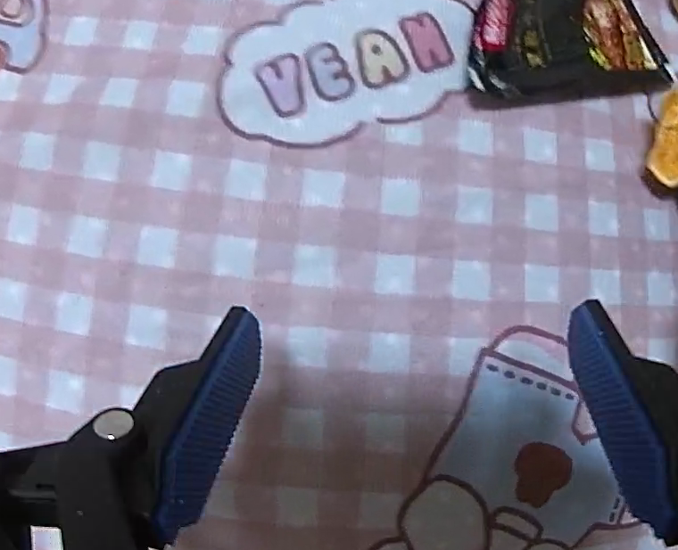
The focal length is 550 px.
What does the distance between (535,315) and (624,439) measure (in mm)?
86

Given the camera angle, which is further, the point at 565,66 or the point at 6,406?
the point at 565,66

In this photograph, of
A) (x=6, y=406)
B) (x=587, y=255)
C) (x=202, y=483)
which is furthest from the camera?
(x=587, y=255)

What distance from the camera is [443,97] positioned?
0.176m

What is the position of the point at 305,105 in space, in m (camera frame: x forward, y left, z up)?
(0.171, 0.011, 0.054)

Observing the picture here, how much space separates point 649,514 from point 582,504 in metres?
0.103

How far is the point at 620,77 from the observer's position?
7.00 inches

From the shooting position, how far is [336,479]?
155 millimetres

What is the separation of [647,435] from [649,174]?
139mm

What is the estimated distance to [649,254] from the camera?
0.174 meters

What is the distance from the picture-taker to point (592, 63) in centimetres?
17.7

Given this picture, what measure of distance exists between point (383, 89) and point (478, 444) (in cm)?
11.9

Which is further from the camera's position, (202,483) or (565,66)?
(565,66)

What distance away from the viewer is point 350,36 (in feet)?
0.576

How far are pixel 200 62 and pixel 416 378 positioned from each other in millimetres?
123

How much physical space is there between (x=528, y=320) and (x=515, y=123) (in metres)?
0.068

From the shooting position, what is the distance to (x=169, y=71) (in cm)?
16.9

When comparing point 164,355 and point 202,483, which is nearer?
point 202,483

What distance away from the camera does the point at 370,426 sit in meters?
0.158

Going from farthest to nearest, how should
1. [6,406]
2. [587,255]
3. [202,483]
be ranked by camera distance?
[587,255]
[6,406]
[202,483]

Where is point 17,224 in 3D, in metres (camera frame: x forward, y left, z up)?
(0.157, 0.105, 0.012)

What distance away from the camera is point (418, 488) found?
156mm

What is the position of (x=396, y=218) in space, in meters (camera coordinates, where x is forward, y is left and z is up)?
(0.168, -0.018, 0.017)
